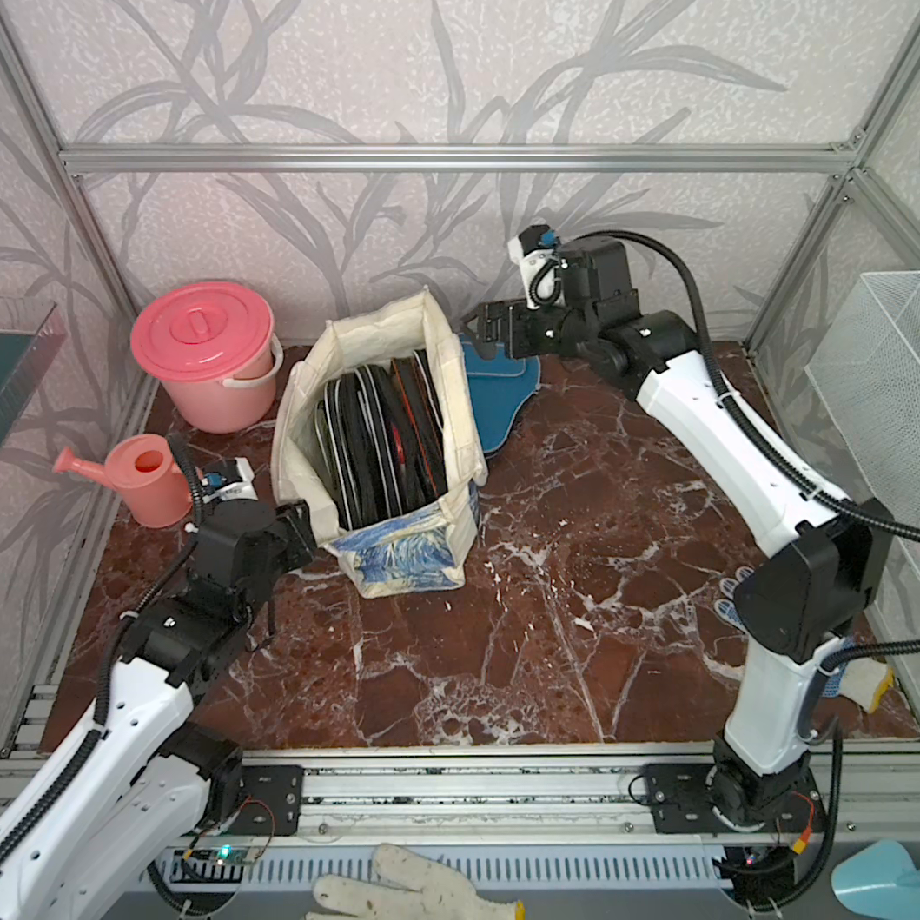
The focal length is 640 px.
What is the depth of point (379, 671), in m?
0.85
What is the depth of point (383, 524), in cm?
73.7
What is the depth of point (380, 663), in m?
0.86
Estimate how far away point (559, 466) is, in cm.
105.7
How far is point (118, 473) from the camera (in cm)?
91.1
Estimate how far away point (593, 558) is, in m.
0.95
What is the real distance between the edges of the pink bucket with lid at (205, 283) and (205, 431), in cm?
24.6
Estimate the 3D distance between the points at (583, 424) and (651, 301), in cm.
28.7
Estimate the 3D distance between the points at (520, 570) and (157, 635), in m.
0.54
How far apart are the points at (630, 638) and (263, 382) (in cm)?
65.6
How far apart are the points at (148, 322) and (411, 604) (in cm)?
59.0
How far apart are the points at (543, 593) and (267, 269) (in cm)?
71.9
